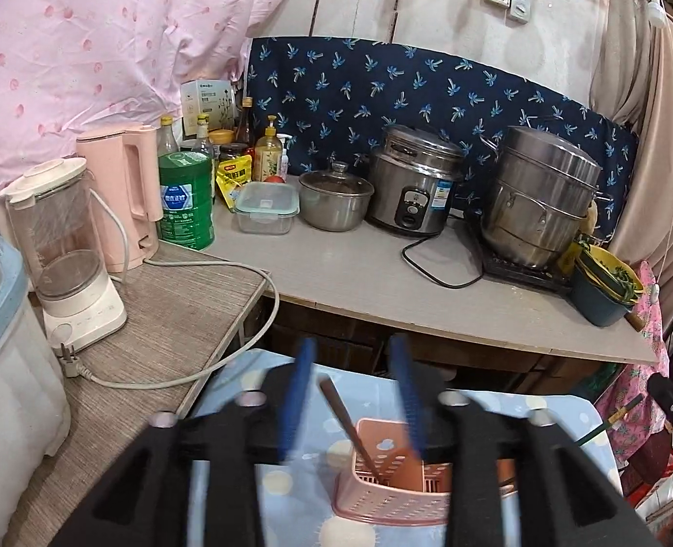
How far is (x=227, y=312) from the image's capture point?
0.421 meters

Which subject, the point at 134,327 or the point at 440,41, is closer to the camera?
the point at 134,327

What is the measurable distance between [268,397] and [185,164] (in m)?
0.528

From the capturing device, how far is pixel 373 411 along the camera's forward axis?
38.5cm

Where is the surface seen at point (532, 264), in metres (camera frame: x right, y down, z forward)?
(0.490, -0.020, 0.636)

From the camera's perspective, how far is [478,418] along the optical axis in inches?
2.63

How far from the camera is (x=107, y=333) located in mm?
320

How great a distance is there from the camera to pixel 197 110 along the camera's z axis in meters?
0.715

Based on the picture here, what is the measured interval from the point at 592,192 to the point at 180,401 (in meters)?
0.900

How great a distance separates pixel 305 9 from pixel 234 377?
1.164 meters

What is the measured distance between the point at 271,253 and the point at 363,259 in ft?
0.649

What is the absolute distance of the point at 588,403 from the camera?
15.29 inches

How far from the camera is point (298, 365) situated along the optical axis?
102 mm

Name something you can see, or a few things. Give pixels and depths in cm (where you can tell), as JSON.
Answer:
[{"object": "brown chopstick", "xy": [346, 425]}, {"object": "blue patterned cloth", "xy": [302, 522]}, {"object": "pink kettle", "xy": [120, 191], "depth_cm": 37.2}, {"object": "lidded plastic box", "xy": [267, 206], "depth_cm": 64.6}, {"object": "rice cooker", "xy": [416, 181], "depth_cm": 67.6}, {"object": "small steel pot", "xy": [336, 200], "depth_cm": 68.8}]

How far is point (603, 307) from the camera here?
1.707 ft

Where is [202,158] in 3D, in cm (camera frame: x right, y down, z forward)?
(-26.4, -21.9, 51.0)

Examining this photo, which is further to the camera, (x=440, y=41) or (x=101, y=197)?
(x=440, y=41)
